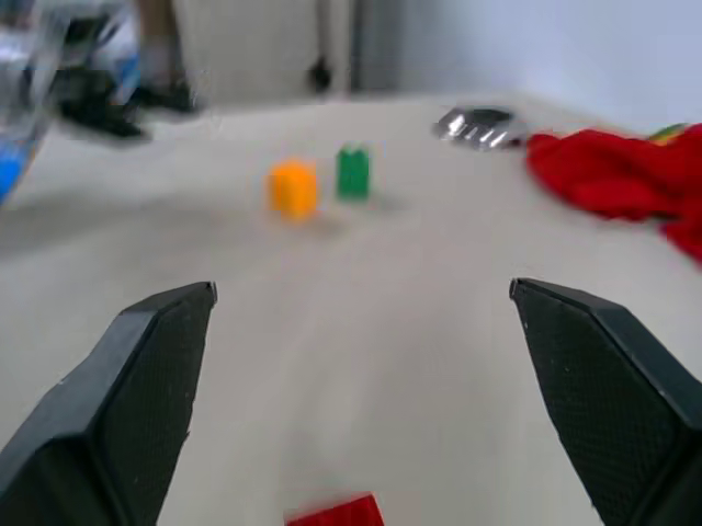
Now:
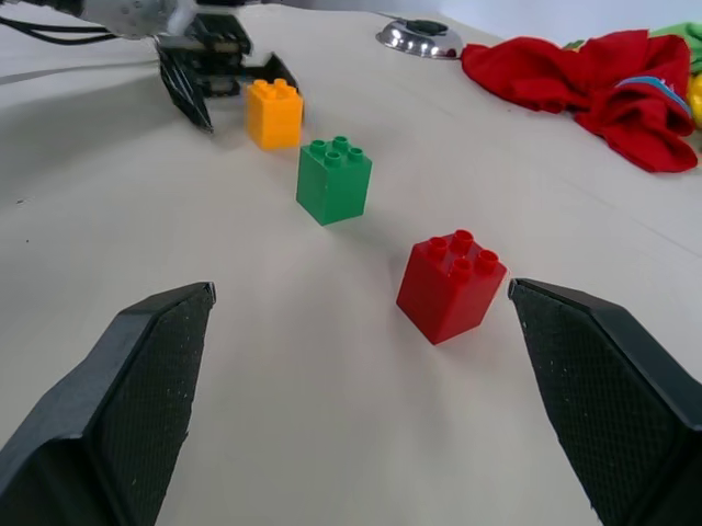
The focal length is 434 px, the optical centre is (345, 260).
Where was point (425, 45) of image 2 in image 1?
[483, 137]
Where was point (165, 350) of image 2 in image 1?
on the gripper
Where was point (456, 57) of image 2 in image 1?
[520, 149]
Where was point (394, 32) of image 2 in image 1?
[451, 124]
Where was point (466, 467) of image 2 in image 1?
out of view
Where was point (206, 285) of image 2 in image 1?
on the gripper
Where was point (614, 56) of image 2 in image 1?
out of view
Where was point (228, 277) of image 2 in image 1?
hidden
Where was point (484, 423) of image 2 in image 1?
out of view
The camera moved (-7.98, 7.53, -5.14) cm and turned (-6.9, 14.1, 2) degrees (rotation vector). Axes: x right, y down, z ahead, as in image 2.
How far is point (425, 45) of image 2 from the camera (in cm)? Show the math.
Same point in image 1: (483, 137)
Lens distortion: small
With the camera's turn undone = (483, 137) rotated by (6.9, -14.1, -2) degrees = (370, 82)
Disparity in x = 370 − 425 = -55 px
Pixels from centre = 370 − 345 = 25 px
Depth = (focal length × move right − pixels from centre × move ahead) / disparity = (434 × (-7.98) − 25 × (-5.14)) / (-55) = (-3463.32 − (-128.5)) / (-55) = -3334.82 / (-55) = 60.6 cm
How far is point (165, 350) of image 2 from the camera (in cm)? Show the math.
Same point in image 1: it moves with the camera, so can't triangulate
Depth ≈ 7.4 cm
